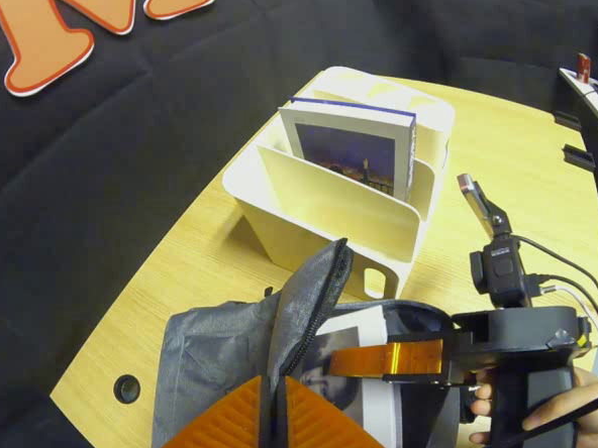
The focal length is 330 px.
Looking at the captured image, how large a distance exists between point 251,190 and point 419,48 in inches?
46.93

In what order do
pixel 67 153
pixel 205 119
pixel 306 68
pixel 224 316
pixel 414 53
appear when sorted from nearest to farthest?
pixel 67 153 < pixel 224 316 < pixel 205 119 < pixel 306 68 < pixel 414 53

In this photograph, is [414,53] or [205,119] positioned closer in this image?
[205,119]

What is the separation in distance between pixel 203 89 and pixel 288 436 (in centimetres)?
57.5

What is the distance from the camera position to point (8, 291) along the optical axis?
0.936ft

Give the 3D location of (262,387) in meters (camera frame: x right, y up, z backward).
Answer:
(-0.014, -0.079, -0.120)

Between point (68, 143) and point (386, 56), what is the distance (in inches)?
47.27

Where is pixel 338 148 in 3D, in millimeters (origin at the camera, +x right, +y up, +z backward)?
(51, 107, -392)

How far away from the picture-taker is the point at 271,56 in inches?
24.82

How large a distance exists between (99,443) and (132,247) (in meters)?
0.404

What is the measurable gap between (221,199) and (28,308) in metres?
0.421

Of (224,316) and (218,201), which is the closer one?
(224,316)

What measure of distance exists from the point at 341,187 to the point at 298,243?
10.0 centimetres

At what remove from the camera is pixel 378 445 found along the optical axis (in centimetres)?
7.7

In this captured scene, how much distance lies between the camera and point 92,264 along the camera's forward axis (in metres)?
0.430

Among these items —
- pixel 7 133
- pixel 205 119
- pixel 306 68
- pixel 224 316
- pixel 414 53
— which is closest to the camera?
pixel 7 133

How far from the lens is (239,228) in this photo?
1.867 feet

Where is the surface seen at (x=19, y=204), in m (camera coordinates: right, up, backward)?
(-0.328, 0.037, -0.278)

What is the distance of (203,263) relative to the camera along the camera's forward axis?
53.2 centimetres

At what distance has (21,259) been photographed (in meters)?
0.300

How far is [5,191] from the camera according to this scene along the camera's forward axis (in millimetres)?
252

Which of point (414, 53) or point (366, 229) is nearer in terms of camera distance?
point (366, 229)

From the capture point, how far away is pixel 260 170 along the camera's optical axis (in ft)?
1.484
